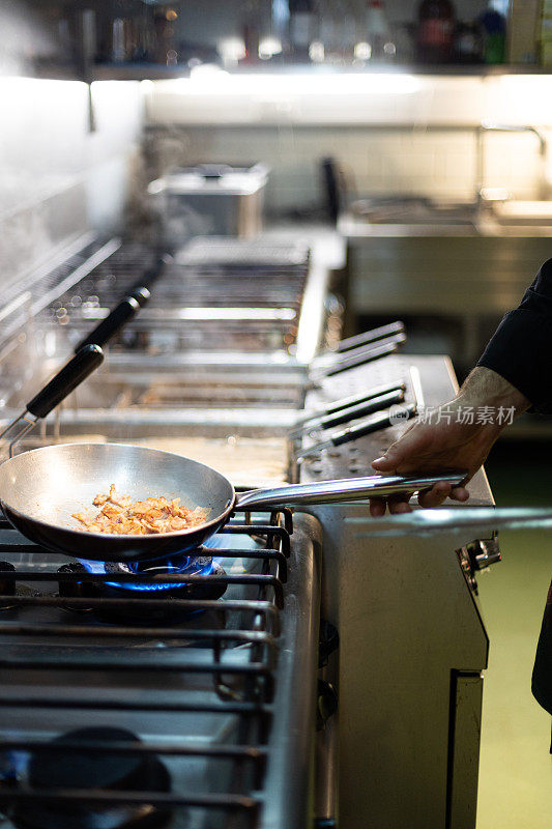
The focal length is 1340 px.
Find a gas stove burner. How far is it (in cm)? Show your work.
Location: (146, 589)
Endpoints: (59, 591), (225, 584)
Size in pixels = √((225 − 59)² + (591 − 584)²) = 166 px
Physical size ≈ 17.1 cm
Distance from the camera = focal length × physical size ÷ size in pixels = 1340 × 17.1 ÷ 166 = 138.0 cm
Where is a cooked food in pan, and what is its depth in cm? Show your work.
Location: (138, 515)
Endpoints: (73, 514), (205, 516)
Size in pixels = √((205 − 73)² + (516 − 514)²) = 132 px
Physical size ≈ 13.9 cm
Distance from the camera = focal length × physical size ÷ size in pixels = 1340 × 13.9 ÷ 132 = 141.1 cm
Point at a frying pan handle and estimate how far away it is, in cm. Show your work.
Location: (343, 490)
Endpoints: (237, 501), (465, 476)
Size in pixels = √((465 − 237)² + (501 − 476)²) = 229 px
Physical size ≈ 24.3 cm
Distance from the camera = focal length × physical size ÷ size in pixels = 1340 × 24.3 ÷ 229 = 142.2 cm
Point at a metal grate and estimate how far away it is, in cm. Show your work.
Location: (194, 298)
Endpoints: (59, 296), (299, 303)
Size in pixels = √((299 − 59)² + (303 − 296)²) = 240 px
Physical size ≈ 42.3 cm
Distance from the camera = focal length × physical size ÷ size in pixels = 1340 × 42.3 ÷ 240 = 236.2 cm
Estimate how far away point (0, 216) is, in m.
2.13
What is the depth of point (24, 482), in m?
1.46
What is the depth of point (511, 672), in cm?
231.6
